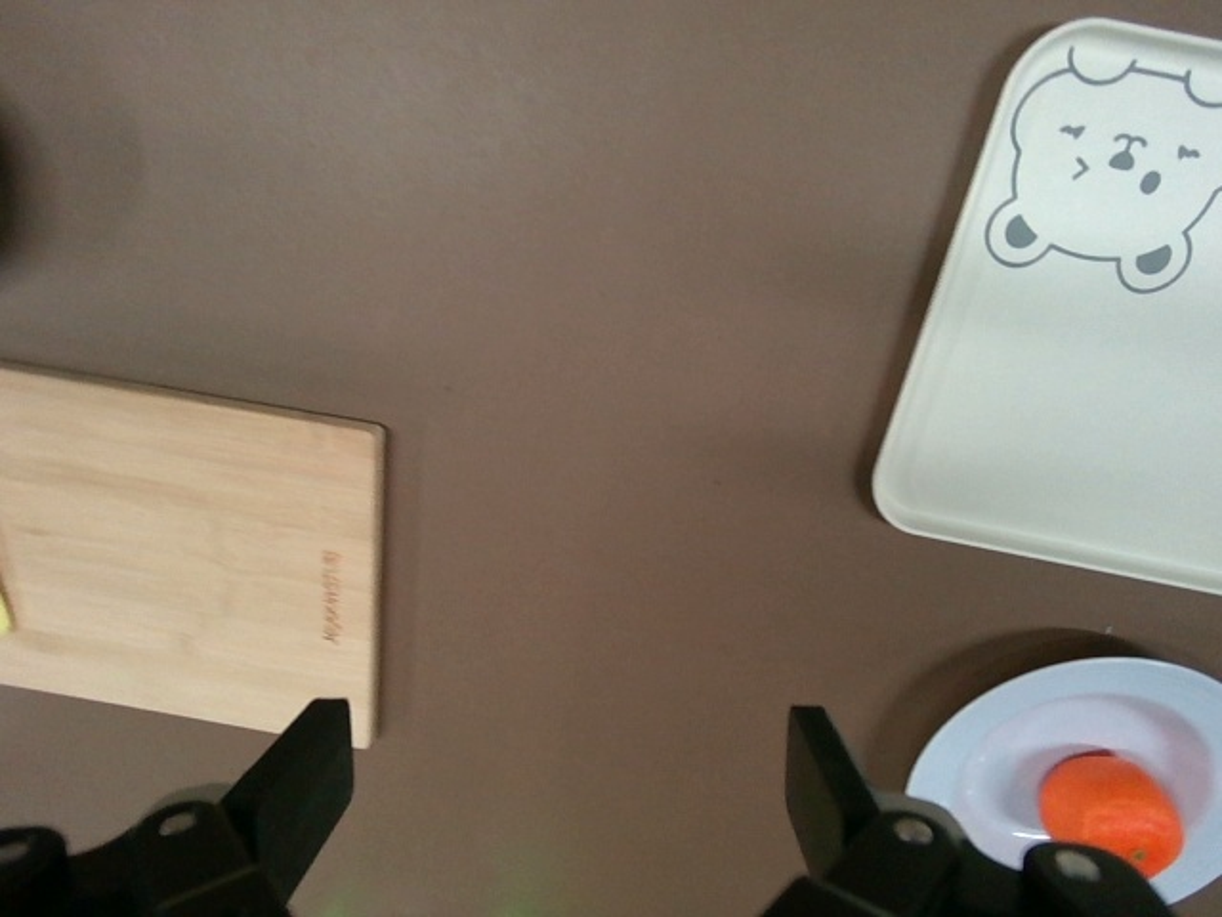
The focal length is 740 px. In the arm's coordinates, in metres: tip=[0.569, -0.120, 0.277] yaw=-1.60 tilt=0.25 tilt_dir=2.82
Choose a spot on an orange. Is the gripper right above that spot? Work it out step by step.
Orange: at (1100, 801)
Where the gripper would land: (633, 416)
Gap right in the picture ≈ 0.287 m
Gap up in the picture ≈ -0.238 m
Picture right, in the arm's axes = (cos(yaw), sin(yaw)) = (cos(-1.60), sin(-1.60)) = (-0.029, -1.000)
Picture up, in the arm's axes = (-sin(yaw), cos(yaw)) = (1.000, -0.029)
Move = gap right · picture right + gap up · picture up = 0.287 · (-0.029, -1.000) + (-0.238) · (1.000, -0.029) = (-0.246, -0.280) m
New position = tip + move = (0.569, -0.120) + (-0.246, -0.280) = (0.323, -0.400) m
Distance to move = √((-0.246)² + (-0.280)²) = 0.373 m
Lined up (within 0.02 m)? 0.373 ≥ 0.02, so no
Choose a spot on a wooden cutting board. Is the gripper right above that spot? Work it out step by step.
Wooden cutting board: at (193, 539)
Where the gripper would land: (633, 416)
Gap right in the picture ≈ -0.280 m
Gap up in the picture ≈ -0.076 m
Picture right, in the arm's axes = (cos(yaw), sin(yaw)) = (cos(-1.60), sin(-1.60)) = (-0.029, -1.000)
Picture up, in the arm's axes = (-sin(yaw), cos(yaw)) = (1.000, -0.029)
Move = gap right · picture right + gap up · picture up = -0.280 · (-0.029, -1.000) + (-0.076) · (1.000, -0.029) = (-0.068, 0.282) m
New position = tip + move = (0.569, -0.120) + (-0.068, 0.282) = (0.501, 0.162) m
Distance to move = √((-0.068)² + 0.282²) = 0.290 m
Lined up (within 0.02 m)? 0.290 ≥ 0.02, so no
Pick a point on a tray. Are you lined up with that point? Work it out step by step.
Tray: at (1054, 434)
Where the gripper would land: (633, 416)
Gap right in the picture ≈ 0.236 m
Gap up in the picture ≈ -0.011 m
Picture right, in the arm's axes = (cos(yaw), sin(yaw)) = (cos(-1.60), sin(-1.60)) = (-0.029, -1.000)
Picture up, in the arm's axes = (-sin(yaw), cos(yaw)) = (1.000, -0.029)
Move = gap right · picture right + gap up · picture up = 0.236 · (-0.029, -1.000) + (-0.011) · (1.000, -0.029) = (-0.018, -0.236) m
New position = tip + move = (0.569, -0.120) + (-0.018, -0.236) = (0.551, -0.356) m
Distance to move = √((-0.018)² + (-0.236)²) = 0.237 m
Lined up (within 0.02 m)? 0.237 ≥ 0.02, so no
